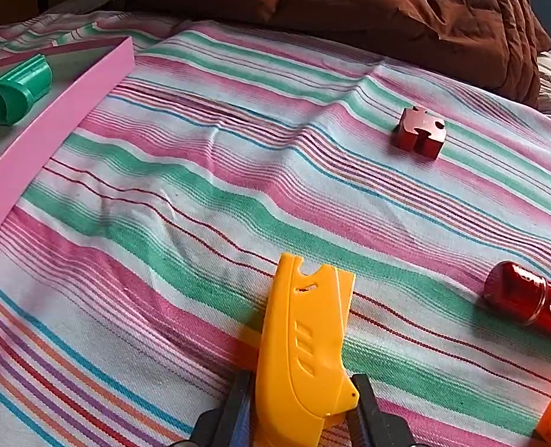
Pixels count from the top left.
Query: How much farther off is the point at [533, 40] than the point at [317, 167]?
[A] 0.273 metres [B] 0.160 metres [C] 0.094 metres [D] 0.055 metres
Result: [B] 0.160 metres
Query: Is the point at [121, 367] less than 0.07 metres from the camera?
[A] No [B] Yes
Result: [A] No
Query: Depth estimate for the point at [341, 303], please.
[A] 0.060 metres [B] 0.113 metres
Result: [B] 0.113 metres
